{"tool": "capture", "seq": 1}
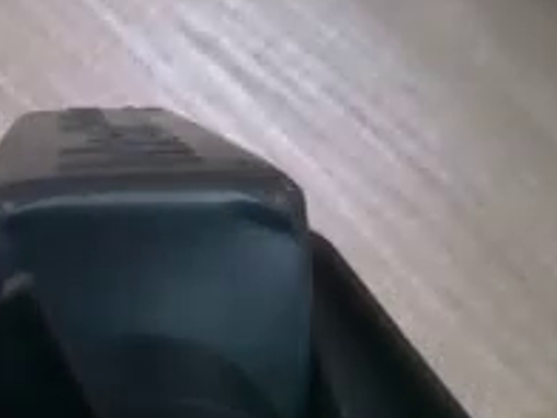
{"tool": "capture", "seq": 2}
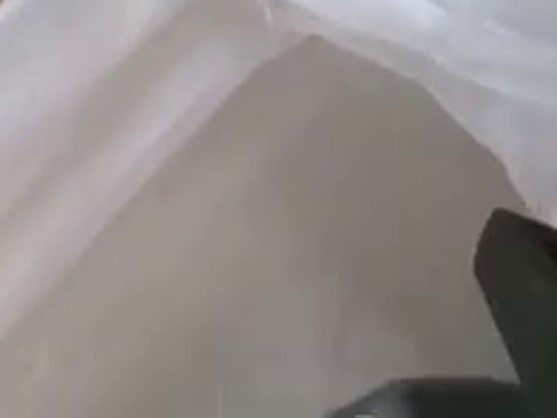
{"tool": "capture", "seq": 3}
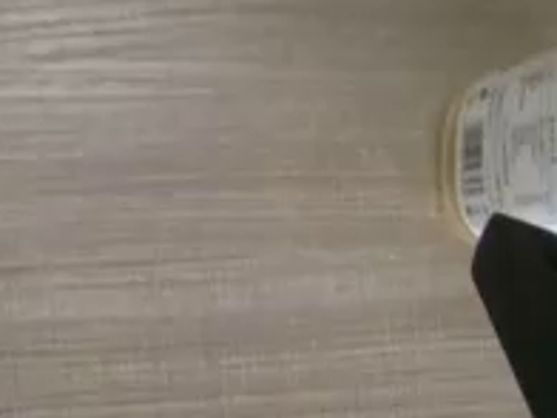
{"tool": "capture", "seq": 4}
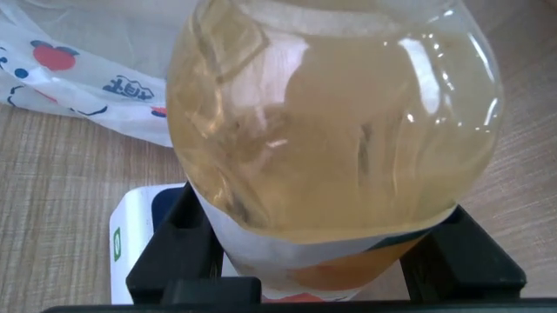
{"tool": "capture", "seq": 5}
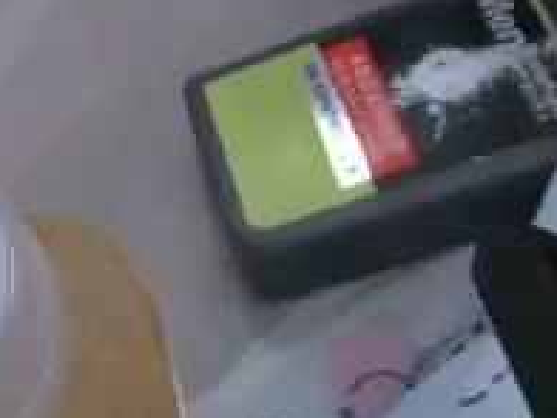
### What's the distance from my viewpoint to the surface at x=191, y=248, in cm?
28.4 centimeters

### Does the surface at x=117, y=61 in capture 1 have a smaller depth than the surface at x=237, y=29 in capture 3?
yep

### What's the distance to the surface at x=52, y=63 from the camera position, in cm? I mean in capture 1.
25.3 centimeters

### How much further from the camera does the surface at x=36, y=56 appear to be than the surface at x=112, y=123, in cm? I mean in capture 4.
3.0 centimeters

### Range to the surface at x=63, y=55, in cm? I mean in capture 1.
25.4 centimeters

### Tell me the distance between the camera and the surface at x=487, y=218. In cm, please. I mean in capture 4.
28.6 centimeters

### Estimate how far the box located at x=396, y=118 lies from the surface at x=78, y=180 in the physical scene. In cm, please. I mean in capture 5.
10.2 centimeters

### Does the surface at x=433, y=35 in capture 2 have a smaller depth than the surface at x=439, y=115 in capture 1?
yep

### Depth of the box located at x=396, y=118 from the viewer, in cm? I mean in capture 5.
25.6 centimeters

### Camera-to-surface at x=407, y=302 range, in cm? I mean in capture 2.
25.7 centimeters

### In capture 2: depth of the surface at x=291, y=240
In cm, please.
26.6 centimeters

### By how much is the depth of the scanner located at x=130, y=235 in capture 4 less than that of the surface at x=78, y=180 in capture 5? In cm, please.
14.3 centimeters

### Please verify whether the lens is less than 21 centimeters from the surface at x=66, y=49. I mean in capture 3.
nope

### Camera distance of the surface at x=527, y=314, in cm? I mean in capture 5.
11.8 centimeters

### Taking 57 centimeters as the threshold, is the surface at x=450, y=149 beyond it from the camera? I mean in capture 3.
nope

